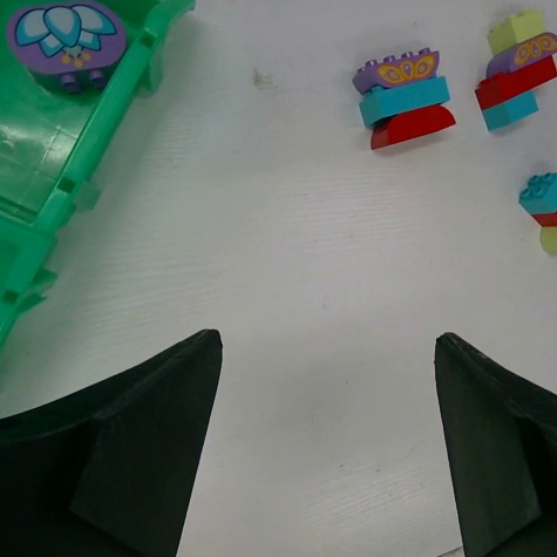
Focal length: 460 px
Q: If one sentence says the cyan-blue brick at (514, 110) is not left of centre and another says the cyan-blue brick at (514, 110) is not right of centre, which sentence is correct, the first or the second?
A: The first.
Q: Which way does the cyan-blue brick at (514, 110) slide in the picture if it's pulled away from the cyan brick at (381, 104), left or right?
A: Right.
